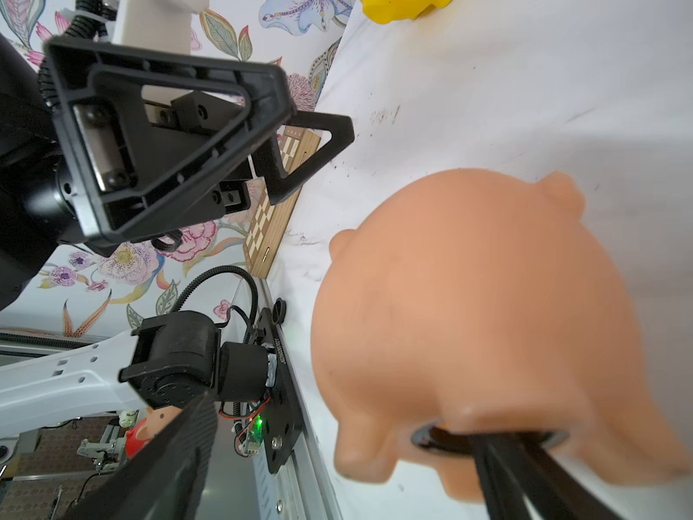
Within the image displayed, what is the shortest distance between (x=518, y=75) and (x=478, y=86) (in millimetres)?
29

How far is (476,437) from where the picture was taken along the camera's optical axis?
0.09 meters

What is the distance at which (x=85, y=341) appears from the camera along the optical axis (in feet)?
1.80

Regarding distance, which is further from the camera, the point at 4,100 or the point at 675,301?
the point at 4,100

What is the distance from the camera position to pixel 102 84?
0.09 m

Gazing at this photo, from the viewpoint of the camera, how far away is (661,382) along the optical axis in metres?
0.10

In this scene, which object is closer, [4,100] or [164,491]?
[164,491]

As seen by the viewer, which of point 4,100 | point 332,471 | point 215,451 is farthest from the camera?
point 215,451

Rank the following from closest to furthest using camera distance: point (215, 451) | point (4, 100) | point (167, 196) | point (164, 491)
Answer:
point (164, 491)
point (167, 196)
point (4, 100)
point (215, 451)

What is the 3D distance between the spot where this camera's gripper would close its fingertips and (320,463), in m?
0.20

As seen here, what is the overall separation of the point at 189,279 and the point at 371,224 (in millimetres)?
598

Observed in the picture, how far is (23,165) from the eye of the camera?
5.89 inches

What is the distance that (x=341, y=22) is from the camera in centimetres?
53.2

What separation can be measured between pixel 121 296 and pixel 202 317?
0.35 meters

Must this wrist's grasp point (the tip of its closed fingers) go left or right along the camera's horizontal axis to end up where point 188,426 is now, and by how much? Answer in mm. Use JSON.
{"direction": "left", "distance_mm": 42}

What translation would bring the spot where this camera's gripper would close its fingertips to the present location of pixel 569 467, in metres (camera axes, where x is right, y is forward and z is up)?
(0.090, 0.023, -0.029)

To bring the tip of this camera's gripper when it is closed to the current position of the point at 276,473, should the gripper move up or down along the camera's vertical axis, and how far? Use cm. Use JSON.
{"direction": "down", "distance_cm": 15.4}

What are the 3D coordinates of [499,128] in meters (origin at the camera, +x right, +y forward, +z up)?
(0.094, 0.180, 0.076)

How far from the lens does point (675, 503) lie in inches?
3.85

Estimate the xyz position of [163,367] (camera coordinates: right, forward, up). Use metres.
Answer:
(-0.170, 0.268, -0.093)

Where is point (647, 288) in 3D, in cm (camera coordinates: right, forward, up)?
(11.3, 11.2, -1.0)

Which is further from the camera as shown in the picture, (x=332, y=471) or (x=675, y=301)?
(x=332, y=471)

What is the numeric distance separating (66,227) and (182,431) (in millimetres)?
150

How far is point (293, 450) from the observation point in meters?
0.29

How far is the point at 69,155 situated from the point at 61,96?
17 mm

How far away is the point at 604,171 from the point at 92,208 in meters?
0.21

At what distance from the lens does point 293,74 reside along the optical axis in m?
0.53
